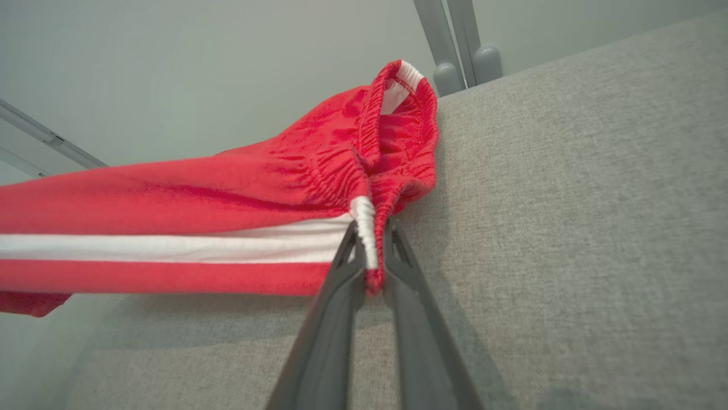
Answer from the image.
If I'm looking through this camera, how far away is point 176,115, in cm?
57.8 cm.
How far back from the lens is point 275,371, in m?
0.142 m.
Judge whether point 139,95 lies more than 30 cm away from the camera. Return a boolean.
True
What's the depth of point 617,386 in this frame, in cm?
8.5 cm.
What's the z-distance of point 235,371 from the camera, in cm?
15.4 cm.
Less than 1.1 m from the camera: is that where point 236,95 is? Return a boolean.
True
